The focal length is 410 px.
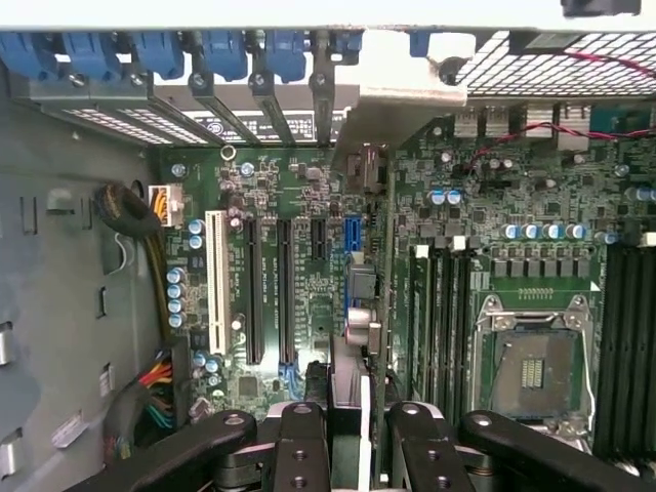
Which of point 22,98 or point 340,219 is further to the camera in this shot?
point 340,219

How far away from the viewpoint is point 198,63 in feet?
0.431

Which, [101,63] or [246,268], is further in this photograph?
[246,268]

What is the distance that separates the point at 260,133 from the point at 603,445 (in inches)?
11.34

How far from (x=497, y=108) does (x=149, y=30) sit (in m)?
0.188

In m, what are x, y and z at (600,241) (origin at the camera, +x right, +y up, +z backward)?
(0.169, 0.006, -0.247)

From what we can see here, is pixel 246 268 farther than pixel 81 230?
Yes

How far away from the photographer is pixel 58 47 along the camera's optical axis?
12.3 cm

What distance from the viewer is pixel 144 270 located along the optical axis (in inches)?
9.29

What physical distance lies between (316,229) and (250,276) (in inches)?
1.93

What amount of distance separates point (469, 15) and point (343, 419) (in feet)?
0.350

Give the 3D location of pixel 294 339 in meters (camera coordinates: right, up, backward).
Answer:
(-0.020, -0.055, -0.252)

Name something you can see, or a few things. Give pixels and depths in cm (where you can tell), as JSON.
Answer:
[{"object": "gpu", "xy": [361, 308]}, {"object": "motherboard", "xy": [308, 174], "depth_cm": 24.3}]

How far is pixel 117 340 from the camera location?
0.205 meters

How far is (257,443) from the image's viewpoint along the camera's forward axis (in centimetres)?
9.6

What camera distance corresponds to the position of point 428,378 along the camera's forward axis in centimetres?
25.3

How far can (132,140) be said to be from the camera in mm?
208

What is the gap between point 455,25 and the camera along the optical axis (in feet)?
0.306
